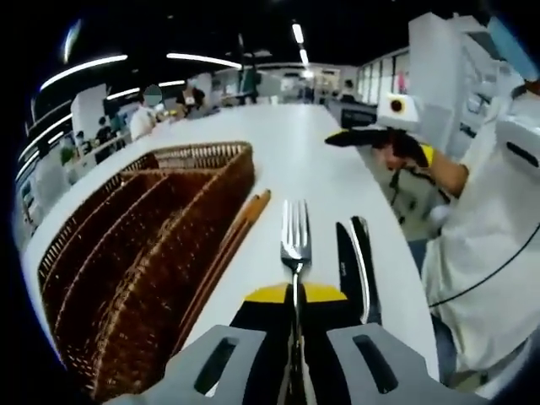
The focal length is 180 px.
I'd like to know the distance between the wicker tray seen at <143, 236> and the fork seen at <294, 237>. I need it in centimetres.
about 16.4 cm
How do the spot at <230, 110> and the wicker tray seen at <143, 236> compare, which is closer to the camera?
the wicker tray seen at <143, 236>
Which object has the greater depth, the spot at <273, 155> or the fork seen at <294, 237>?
the spot at <273, 155>
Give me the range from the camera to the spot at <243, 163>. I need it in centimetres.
about 21.9 cm
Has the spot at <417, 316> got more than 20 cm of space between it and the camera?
nope
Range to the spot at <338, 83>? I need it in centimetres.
about 383.9 cm
